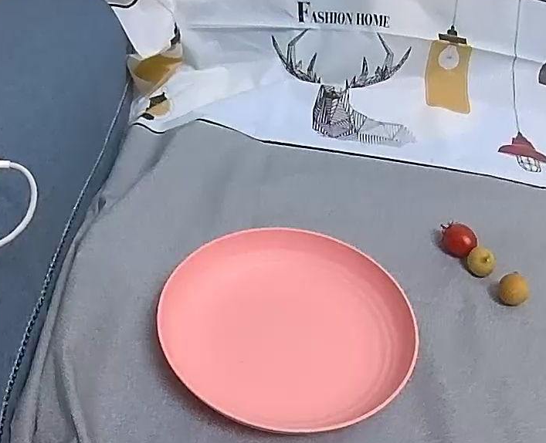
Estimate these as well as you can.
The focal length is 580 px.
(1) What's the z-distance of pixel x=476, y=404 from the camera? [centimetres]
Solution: 40.6 cm.
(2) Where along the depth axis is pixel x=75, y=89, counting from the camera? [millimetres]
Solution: 502 mm.
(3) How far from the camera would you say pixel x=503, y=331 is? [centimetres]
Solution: 46.8 cm.
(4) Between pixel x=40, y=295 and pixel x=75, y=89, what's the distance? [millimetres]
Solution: 209 mm.
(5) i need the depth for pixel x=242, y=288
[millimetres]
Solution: 466 mm.
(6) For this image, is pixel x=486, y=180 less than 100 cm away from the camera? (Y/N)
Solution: Y.
